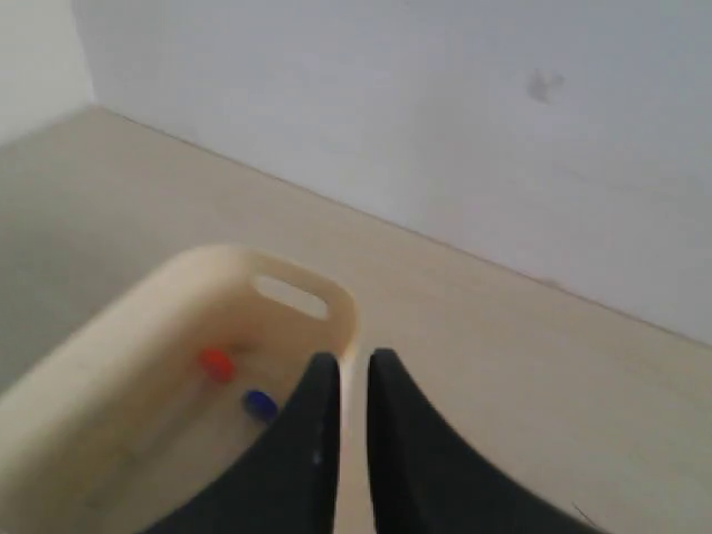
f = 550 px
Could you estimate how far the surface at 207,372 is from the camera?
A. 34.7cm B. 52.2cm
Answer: B. 52.2cm
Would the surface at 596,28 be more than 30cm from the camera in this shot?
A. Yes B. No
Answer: A. Yes
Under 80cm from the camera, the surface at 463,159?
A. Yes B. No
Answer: A. Yes
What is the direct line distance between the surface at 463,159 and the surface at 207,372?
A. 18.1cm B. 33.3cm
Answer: B. 33.3cm
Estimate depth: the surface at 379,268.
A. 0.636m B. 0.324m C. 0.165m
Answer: A. 0.636m
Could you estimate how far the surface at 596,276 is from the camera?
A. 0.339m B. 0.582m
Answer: B. 0.582m
